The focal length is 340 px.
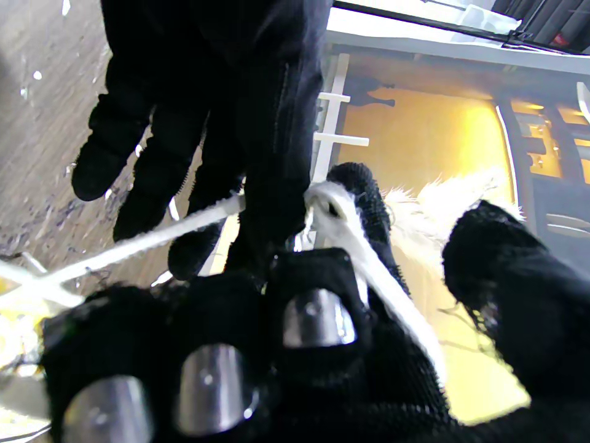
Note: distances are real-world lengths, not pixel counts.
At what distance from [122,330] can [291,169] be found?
6.7 centimetres

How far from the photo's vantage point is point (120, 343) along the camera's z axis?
0.200ft

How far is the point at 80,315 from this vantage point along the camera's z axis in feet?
0.211

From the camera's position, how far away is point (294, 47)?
0.095 m

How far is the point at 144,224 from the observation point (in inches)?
6.36

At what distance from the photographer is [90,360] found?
58 mm

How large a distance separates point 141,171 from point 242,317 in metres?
0.121

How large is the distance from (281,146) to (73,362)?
0.250ft

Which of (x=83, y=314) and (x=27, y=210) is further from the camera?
(x=27, y=210)

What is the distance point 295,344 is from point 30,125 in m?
0.209

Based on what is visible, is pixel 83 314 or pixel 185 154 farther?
pixel 185 154

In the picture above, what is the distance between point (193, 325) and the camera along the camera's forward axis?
6.1 cm

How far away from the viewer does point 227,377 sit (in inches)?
2.23

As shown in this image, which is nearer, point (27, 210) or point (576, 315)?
point (576, 315)

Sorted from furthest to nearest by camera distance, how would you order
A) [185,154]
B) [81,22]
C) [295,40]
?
[81,22], [185,154], [295,40]

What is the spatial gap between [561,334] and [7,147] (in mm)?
235

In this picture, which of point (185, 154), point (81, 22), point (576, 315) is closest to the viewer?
point (576, 315)

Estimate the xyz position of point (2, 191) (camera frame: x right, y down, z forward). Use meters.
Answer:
(-0.155, -0.016, 0.172)

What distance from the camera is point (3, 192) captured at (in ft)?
0.566

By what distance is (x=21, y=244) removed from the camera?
0.625 ft

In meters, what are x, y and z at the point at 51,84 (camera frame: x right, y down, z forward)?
(-0.145, -0.082, 0.196)

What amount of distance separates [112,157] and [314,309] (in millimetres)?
138

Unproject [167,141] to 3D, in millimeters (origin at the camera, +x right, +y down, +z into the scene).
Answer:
(-58, -36, 150)
